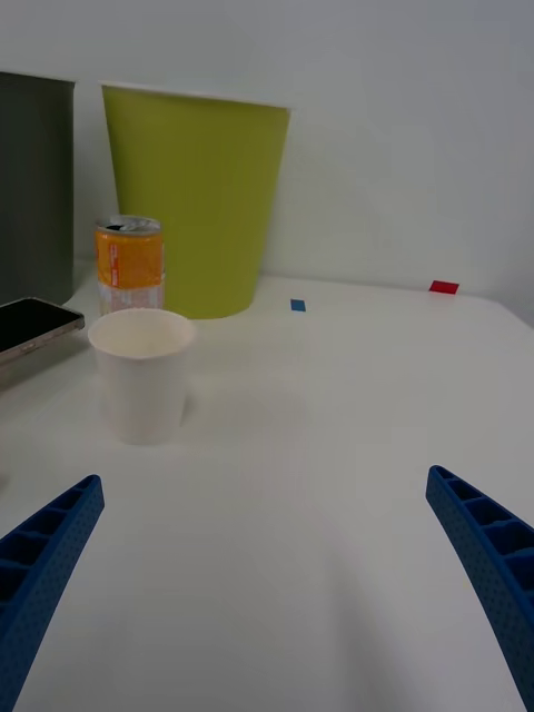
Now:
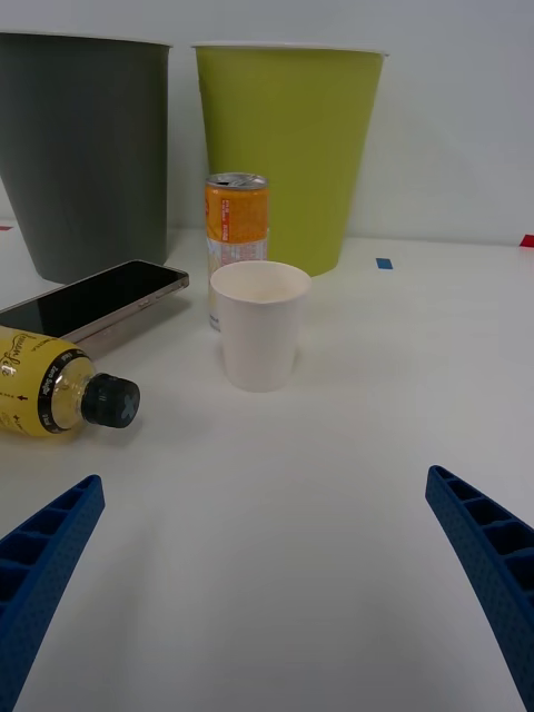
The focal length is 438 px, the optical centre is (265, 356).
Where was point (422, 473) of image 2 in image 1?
[299, 534]
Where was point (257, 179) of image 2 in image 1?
[152, 224]
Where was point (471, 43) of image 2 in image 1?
[376, 105]
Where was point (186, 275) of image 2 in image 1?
[81, 316]
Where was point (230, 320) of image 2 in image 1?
[109, 373]
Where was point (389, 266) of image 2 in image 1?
[303, 308]
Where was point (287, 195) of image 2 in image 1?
[194, 237]
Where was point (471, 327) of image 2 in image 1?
[370, 374]
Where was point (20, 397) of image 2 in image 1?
out of view
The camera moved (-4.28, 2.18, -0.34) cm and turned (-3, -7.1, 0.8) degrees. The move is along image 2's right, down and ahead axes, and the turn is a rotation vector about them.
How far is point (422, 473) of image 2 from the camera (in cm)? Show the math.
Same point in image 1: (299, 534)
Lens distortion: small
Without the rotation = (299, 534) rotated by (3, 7.1, -0.8) degrees = (356, 510)
Disparity in x = 356 - 422 = -66 px
Pixels from centre = 356 - 265 = 91 px
Depth = (focal length * move right - pixels from centre * move ahead) / disparity = (438 * (-4.28) - 91 * (-0.34)) / (-66) = (-1874.64 - (-30.94)) / (-66) = -1843.7 / (-66) = 27.9 cm
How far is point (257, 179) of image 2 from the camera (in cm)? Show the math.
Same point in image 1: (152, 224)
Lens distortion: small
Without the rotation = (152, 224) rotated by (3, 7.1, -0.8) degrees = (205, 203)
Disparity in x = 205 - 257 = -52 px
Pixels from centre = 205 - 265 = -60 px
Depth = (focal length * move right - pixels from centre * move ahead) / disparity = (438 * (-4.28) - (-60) * (-0.34)) / (-52) = (-1874.64 - 20.4) / (-52) = -1895.04 / (-52) = 36.4 cm
